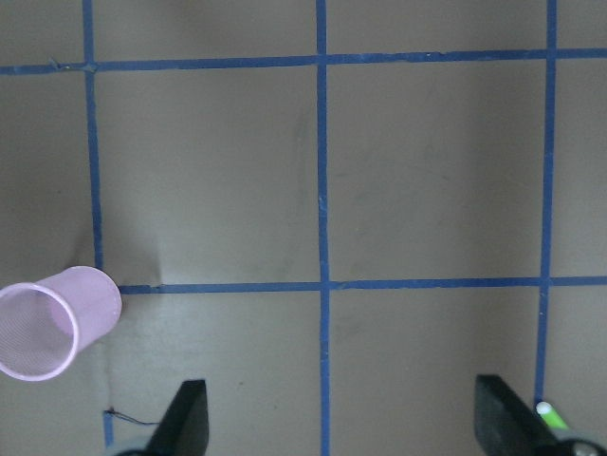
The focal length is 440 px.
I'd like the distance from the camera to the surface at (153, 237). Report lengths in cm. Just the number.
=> 47.9
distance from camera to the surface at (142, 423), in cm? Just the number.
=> 50.1
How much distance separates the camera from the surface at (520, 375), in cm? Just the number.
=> 49.0
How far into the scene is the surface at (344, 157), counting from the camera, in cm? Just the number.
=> 46.9
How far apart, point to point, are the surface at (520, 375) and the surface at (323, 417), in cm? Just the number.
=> 22.4
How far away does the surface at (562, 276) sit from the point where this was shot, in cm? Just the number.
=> 47.8
